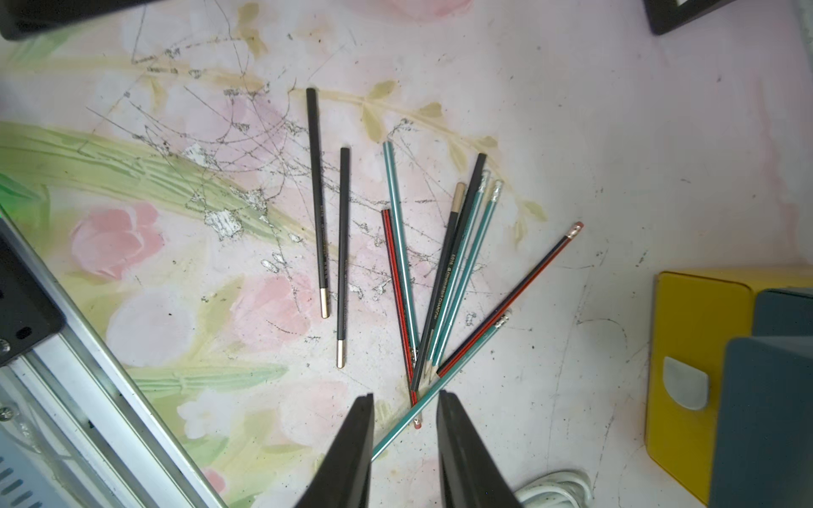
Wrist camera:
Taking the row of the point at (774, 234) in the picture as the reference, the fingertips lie below it.
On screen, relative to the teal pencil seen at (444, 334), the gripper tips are lower.
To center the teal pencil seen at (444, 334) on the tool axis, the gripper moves 4 cm to the right and 9 cm down.
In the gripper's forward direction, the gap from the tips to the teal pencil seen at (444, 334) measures 14 cm.
